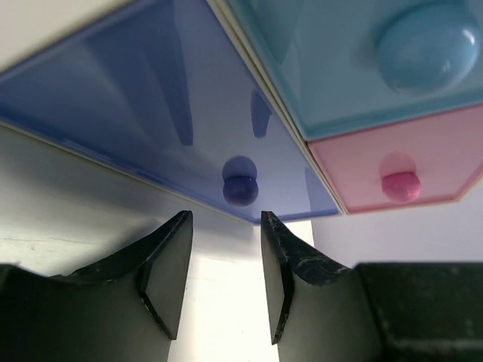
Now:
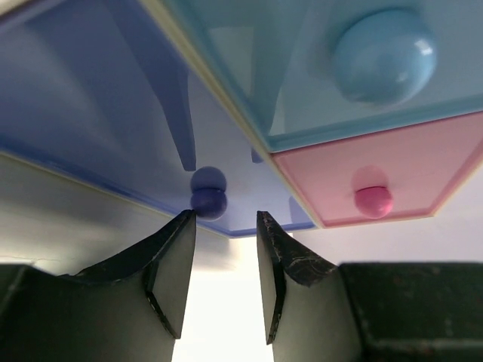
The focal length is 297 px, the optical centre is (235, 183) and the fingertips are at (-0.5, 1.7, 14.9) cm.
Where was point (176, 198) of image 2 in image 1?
[208, 187]
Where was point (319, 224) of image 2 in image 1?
[344, 211]
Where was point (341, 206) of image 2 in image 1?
[367, 192]
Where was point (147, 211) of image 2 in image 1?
[181, 200]
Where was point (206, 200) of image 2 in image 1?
[238, 188]
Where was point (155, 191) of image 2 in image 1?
[187, 180]
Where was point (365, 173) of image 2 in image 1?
[393, 159]
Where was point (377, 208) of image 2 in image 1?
[405, 194]
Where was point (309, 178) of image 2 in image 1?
[338, 165]
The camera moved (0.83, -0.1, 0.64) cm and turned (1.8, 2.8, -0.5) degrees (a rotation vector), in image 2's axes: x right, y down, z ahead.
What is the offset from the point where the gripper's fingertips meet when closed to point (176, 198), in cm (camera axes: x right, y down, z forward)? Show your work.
Match in image 1: (208, 187)
Lens distortion: small
Corrected for the turn = (208, 187) rotated by (-1.8, -2.8, 0.5) degrees = (193, 196)
Shift in x = 193 - 176 = 17 px
Pixels from centre = 193 - 235 = -42 px
Depth = (focal length * move right - pixels from centre * move ahead) / shift = (297 * 0.83 - (-42) * 0.64) / 17 = (246.51 - (-26.88)) / 17 = 273.39 / 17 = 16.1 cm
Right of the camera = (x - centre x) * depth / focal length = (176 - 235) * 16.1 / 297 = -3.2 cm
Down from the camera = (y - centre y) * depth / focal length = (198 - 183) * 16.1 / 297 = 0.8 cm
Offset = (right, down, depth) - fingertips = (-3.2, 0.8, 16.1) - (-0.5, 1.7, 14.9) = (-2.7, -0.9, 1.2) cm
Between the fingers? maybe
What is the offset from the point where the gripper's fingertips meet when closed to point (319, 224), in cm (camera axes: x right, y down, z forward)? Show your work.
Match in image 1: (344, 211)
Lens distortion: small
Corrected for the turn = (344, 211) rotated by (-1.8, -2.8, 0.5) degrees = (328, 221)
Shift in x = 328 - 319 = 9 px, too small to triangulate
Depth by eye ~ 20.5 cm
Right of the camera = (x - centre x) * depth / focal length = (319 - 235) * 20.5 / 297 = 5.8 cm
Down from the camera = (y - centre y) * depth / focal length = (224 - 183) * 20.5 / 297 = 2.8 cm
Offset = (right, down, depth) - fingertips = (5.8, 2.8, 20.5) - (-0.5, 1.7, 14.9) = (6.3, 1.1, 5.6) cm
Between the fingers? no
